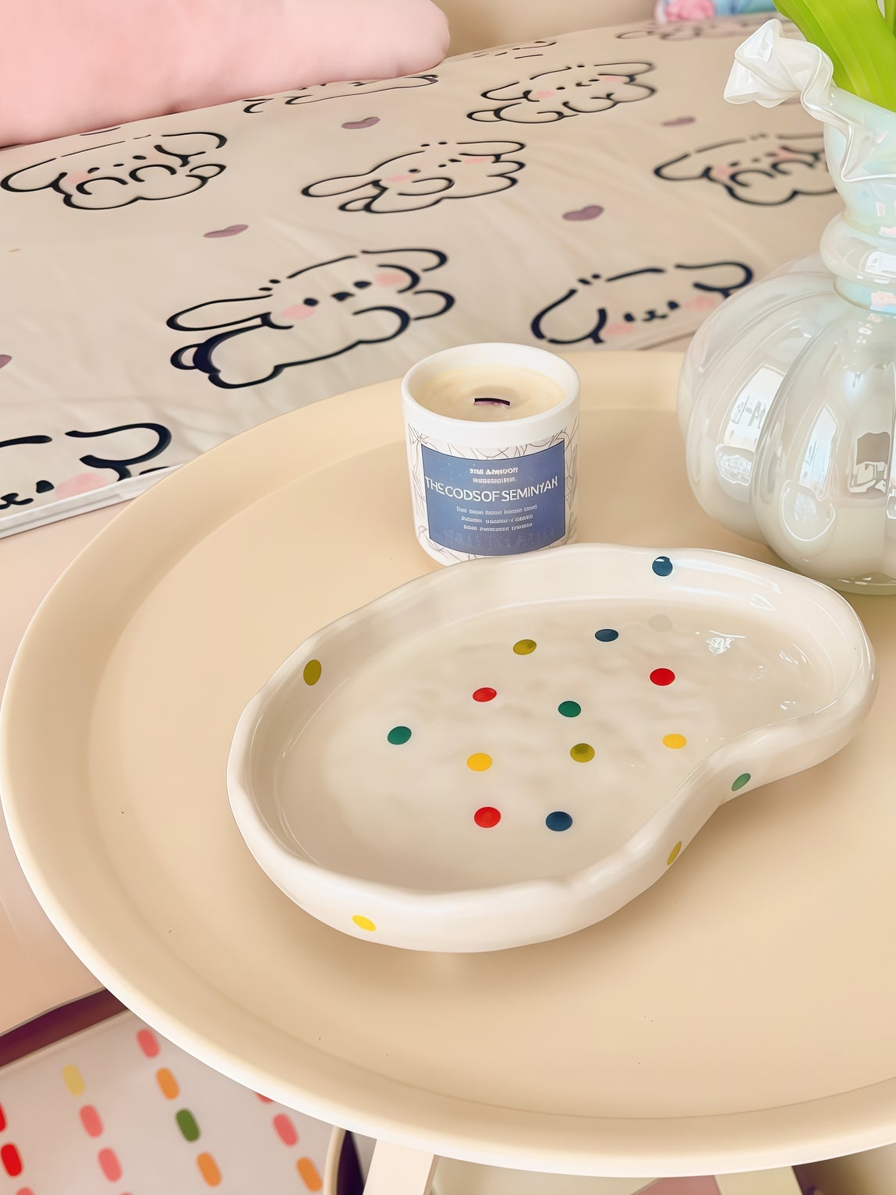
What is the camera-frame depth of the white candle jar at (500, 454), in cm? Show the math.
Edge pixels: (489, 343), (489, 556)
Real size across the view ≈ 10.2 cm
Size in pixels = 556 − 343 = 213 px
Focal length ≈ 1210 px
Distance from the camera = focal length × real size ÷ size in pixels = 1210 × 10.2 ÷ 213 = 57.9 cm
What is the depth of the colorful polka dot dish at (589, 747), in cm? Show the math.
Edge pixels: (264, 873), (829, 588)
Real size across the view ≈ 25.3 cm
Size in pixels = √((829 − 264)² + (873 − 588)²) = 633 px
Distance from the camera = focal length × real size ÷ size in pixels = 1210 × 25.3 ÷ 633 = 48.4 cm
